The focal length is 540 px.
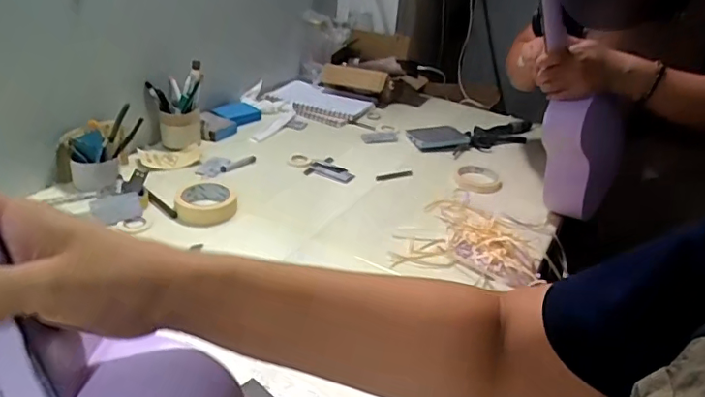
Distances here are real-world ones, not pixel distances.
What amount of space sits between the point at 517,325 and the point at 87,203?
2.448 ft

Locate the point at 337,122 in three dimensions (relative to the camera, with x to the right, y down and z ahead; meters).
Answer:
(-0.035, -0.176, 1.254)

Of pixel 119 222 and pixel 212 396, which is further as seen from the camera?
pixel 119 222

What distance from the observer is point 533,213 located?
96.1cm

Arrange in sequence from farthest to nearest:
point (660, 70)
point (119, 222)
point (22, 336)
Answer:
point (119, 222), point (660, 70), point (22, 336)

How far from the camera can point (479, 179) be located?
3.454 ft

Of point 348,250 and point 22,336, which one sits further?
point 348,250

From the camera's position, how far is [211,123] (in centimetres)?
117.9

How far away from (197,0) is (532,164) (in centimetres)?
87.9

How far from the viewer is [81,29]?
96.2 cm

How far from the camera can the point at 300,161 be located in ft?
3.525

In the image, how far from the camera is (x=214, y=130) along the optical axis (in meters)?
1.179

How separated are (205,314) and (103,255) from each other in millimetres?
56

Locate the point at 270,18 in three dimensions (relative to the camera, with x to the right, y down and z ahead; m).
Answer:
(-0.198, -0.434, 1.306)

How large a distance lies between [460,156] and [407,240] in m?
0.337

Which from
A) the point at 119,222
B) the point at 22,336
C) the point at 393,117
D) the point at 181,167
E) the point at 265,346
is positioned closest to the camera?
the point at 22,336

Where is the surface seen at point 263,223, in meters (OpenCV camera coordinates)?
(-0.146, 0.041, 0.892)

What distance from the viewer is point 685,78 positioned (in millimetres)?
724

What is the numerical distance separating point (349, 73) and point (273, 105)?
204 mm

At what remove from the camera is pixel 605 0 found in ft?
3.065

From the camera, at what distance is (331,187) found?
1.006 metres

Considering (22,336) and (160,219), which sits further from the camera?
(160,219)

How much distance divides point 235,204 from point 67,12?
0.452 m
